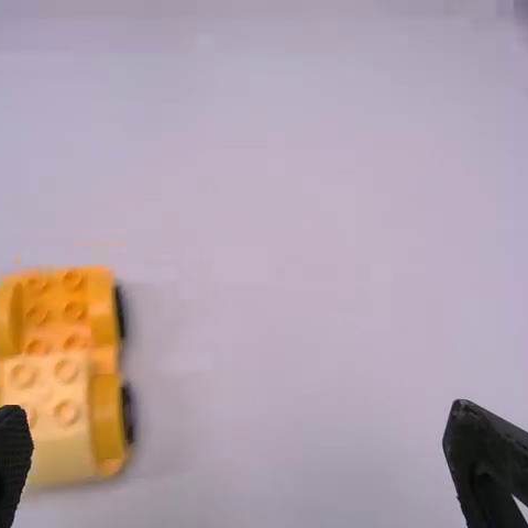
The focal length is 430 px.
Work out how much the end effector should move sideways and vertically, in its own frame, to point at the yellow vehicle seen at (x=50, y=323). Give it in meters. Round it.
left: 0.08 m / down: 0.03 m
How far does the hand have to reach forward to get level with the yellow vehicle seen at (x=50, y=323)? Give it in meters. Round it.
about 0.09 m
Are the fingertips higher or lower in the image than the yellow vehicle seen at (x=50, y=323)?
lower
